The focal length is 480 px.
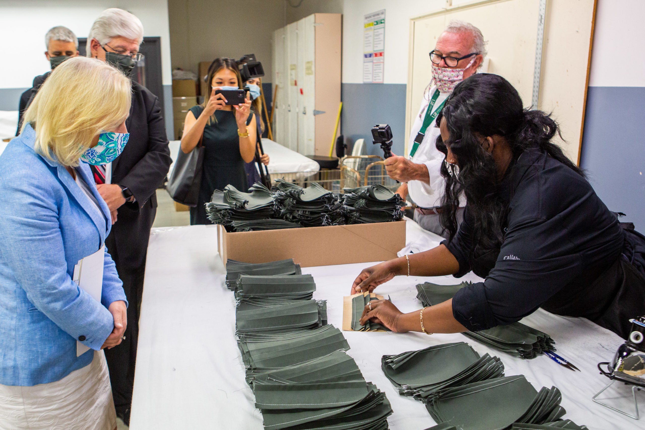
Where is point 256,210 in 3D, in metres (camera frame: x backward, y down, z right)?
(-1.83, -0.02, -0.25)

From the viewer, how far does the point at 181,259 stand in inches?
78.5

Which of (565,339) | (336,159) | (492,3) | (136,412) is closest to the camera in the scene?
(136,412)

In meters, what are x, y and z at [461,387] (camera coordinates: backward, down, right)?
(-1.05, 0.38, 0.31)

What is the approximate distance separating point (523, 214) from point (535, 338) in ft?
1.10

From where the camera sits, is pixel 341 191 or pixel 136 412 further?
pixel 341 191

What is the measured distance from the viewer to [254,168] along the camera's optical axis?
115 inches

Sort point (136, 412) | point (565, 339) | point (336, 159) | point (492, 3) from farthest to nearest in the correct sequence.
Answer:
1. point (336, 159)
2. point (492, 3)
3. point (565, 339)
4. point (136, 412)

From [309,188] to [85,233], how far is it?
99cm

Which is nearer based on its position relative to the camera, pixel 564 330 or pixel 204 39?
pixel 564 330

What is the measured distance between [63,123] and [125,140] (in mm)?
232

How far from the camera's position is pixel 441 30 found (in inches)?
157

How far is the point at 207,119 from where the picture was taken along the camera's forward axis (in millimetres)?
2631

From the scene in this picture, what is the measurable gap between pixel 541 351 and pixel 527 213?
14.7 inches

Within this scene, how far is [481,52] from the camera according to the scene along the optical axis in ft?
7.80

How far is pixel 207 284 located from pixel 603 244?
1.25m

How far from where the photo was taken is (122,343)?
2.01m

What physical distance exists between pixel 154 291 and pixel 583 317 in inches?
54.0

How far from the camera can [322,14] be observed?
6.38 m

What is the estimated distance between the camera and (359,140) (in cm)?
588

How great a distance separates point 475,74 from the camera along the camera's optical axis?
51.8 inches

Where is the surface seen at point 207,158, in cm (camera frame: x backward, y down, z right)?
(-272, -32, -65)
